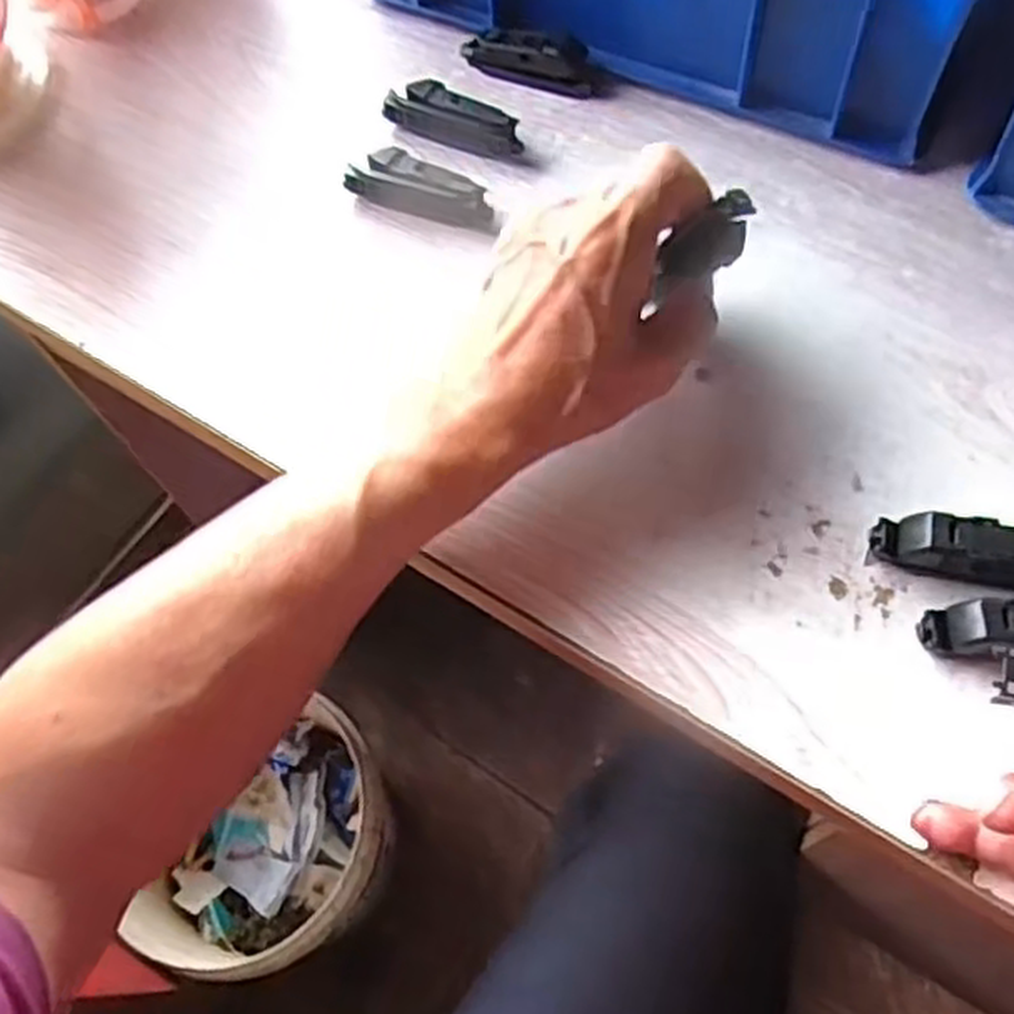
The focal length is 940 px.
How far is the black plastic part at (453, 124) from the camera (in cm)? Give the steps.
Edge pixels: (388, 92), (524, 147)
True size ≈ 7.6 cm
Apparent size = √((524 − 388)² + (147 − 92)²) = 147 px
Distance = focal length × true size / apparent size = 940 × 7.6 / 147 = 48.6 cm
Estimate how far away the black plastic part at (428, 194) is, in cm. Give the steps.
Edge pixels: (348, 167), (495, 216)
True size ≈ 7.7 cm
Apparent size = √((495 − 348)² + (216 − 167)²) = 155 px
Distance = focal length × true size / apparent size = 940 × 7.7 / 155 = 46.7 cm
